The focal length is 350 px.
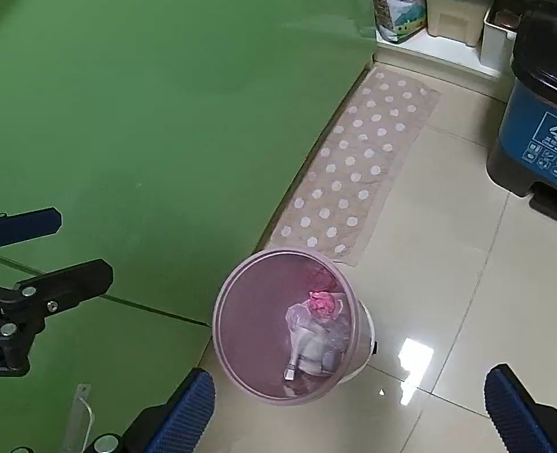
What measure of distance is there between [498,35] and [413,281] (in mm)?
625

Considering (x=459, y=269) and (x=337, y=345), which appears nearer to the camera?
(x=337, y=345)

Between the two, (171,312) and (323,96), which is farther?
(323,96)

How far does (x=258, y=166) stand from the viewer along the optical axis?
651mm

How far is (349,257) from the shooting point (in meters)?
0.749

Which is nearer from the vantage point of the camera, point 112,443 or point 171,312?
point 112,443

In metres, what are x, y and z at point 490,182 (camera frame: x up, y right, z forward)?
(0.117, 0.485, 0.715)

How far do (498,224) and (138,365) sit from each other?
2.542 ft

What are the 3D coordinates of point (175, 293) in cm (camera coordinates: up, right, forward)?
(-10.6, -17.5, 56.6)

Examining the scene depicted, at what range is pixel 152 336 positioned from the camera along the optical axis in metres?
0.538

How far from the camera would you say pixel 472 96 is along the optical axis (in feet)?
2.683

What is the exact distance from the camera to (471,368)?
0.581 metres

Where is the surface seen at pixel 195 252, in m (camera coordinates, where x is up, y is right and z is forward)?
(-0.040, -0.139, 0.583)

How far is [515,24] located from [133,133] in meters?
0.817

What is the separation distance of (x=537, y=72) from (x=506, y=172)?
30.8 centimetres

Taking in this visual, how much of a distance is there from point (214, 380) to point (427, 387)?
461 mm

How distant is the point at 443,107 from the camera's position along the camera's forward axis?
82.8 centimetres

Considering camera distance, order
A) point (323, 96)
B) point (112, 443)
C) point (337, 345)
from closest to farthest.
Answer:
point (112, 443)
point (337, 345)
point (323, 96)

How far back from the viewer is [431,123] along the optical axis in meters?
0.819

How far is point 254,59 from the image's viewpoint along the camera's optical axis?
508 mm

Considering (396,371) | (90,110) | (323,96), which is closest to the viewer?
(90,110)

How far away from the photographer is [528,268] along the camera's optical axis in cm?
61.5

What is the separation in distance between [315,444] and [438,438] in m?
0.252
